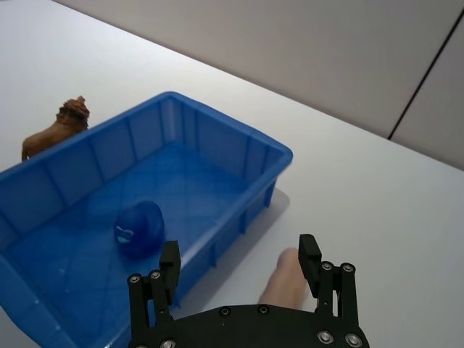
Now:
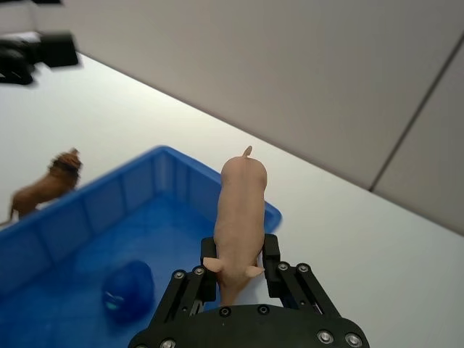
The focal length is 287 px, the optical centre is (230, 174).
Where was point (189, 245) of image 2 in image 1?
[200, 190]
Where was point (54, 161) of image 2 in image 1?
[61, 108]
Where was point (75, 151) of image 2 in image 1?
[81, 99]
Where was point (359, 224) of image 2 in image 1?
[376, 170]
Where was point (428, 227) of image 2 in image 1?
[451, 173]
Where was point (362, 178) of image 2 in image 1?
[380, 127]
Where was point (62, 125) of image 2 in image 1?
[70, 82]
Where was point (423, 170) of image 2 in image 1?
[448, 111]
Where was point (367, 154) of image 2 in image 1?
[386, 98]
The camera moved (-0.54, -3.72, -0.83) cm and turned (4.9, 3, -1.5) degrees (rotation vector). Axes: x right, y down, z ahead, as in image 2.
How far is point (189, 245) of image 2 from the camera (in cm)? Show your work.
Match in image 1: (200, 190)
Lens distortion: small
Without the rotation = (200, 190) rotated by (-4.9, -3, 1.5) degrees = (184, 214)
Parallax in y = 214 - 245 = -31 px
Pixels from centre = 214 - 174 = 40 px
Depth = (focal length * move down - pixels from centre * move ahead) / parallax = (287 * (-3.72) - 40 * (-0.83)) / (-31) = (-1067.64 - (-33.2)) / (-31) = -1034.44 / (-31) = 33.4 cm
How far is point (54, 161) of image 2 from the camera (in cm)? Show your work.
Match in image 1: (61, 108)
Lens distortion: small
Without the rotation = (61, 108) rotated by (-4.9, -3, 1.5) degrees = (45, 127)
Parallax in y = 127 - 161 = -34 px
Pixels from centre = 127 - 174 = -47 px
Depth = (focal length * move down - pixels from centre * move ahead) / parallax = (287 * (-3.72) - (-47) * (-0.83)) / (-34) = (-1067.64 - 39.01) / (-34) = -1106.65 / (-34) = 32.5 cm
